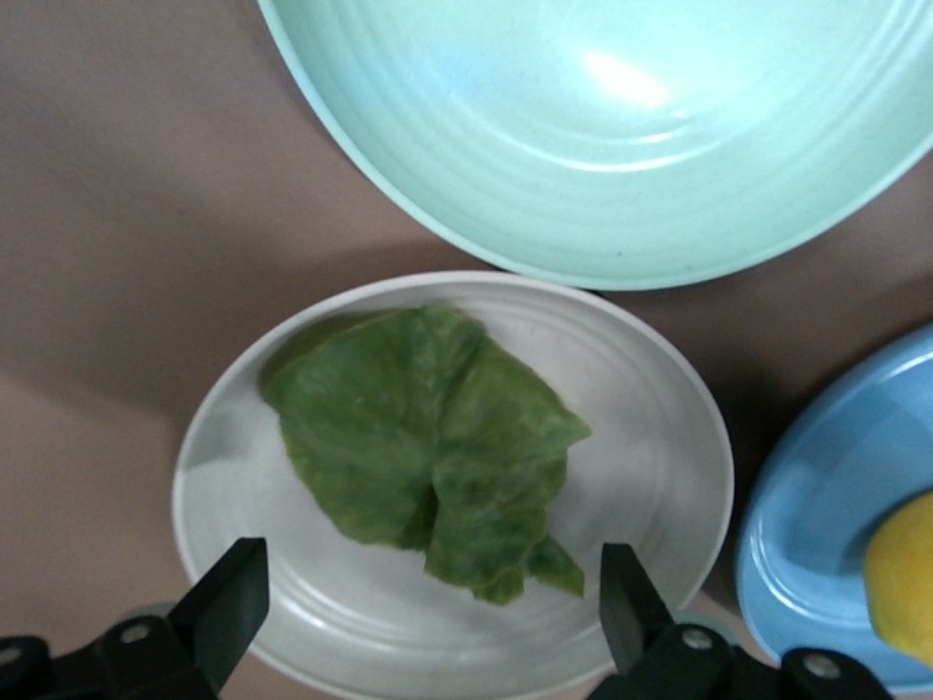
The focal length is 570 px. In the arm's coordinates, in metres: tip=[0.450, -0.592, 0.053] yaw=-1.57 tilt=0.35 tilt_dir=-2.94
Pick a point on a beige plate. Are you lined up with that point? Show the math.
Beige plate: at (658, 436)
Going straight down, the gripper lands at: (433, 497)
Error right in the image ~ 0.083 m
Error up in the image ~ 0.010 m
Image right, in the arm's axes = (cos(yaw), sin(yaw)) = (cos(-1.57), sin(-1.57)) = (0.001, -1.000)
Image up, in the arm's axes = (-sin(yaw), cos(yaw)) = (1.000, 0.001)
Move = error right * image right + error up * image up = 0.083 * (0.001, -1.000) + 0.010 * (1.000, 0.001) = (0.010, -0.083) m
New position = tip + move = (0.450, -0.592) + (0.010, -0.083) = (0.460, -0.675) m
Length of the move = sqrt(0.010**2 + (-0.083)**2) = 0.084 m
Lined up (within 0.02 m)? 0.084 >= 0.02, so no
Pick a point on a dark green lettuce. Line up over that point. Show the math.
Dark green lettuce: at (422, 445)
Going straight down, the gripper lands at: (433, 497)
Error right in the image ~ -0.003 m
Error up in the image ~ 0.020 m
Image right, in the arm's axes = (cos(yaw), sin(yaw)) = (cos(-1.57), sin(-1.57)) = (0.001, -1.000)
Image up, in the arm's axes = (-sin(yaw), cos(yaw)) = (1.000, 0.001)
Move = error right * image right + error up * image up = -0.003 * (0.001, -1.000) + 0.020 * (1.000, 0.001) = (0.020, 0.003) m
New position = tip + move = (0.450, -0.592) + (0.020, 0.003) = (0.470, -0.589) m
Length of the move = sqrt(0.020**2 + 0.003**2) = 0.02022 m
Lined up before the move (within 0.02 m)? 0.02022 >= 0.02, so no
